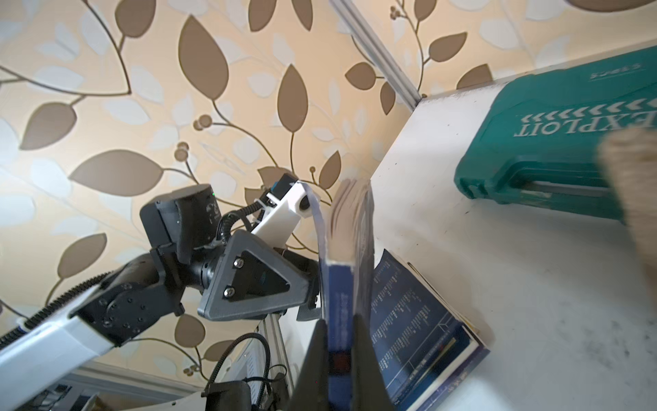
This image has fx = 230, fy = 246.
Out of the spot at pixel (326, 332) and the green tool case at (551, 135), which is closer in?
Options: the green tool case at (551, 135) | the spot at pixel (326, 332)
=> the spot at pixel (326, 332)
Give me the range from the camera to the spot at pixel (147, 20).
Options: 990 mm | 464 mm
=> 464 mm
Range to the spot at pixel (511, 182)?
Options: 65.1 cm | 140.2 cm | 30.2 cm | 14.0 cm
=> 30.2 cm
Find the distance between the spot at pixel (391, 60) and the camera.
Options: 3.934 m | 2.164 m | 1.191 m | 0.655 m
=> 0.655 m
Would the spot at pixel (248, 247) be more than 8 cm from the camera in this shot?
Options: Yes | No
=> Yes
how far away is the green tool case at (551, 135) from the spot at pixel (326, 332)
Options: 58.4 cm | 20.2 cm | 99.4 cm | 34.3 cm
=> 34.3 cm
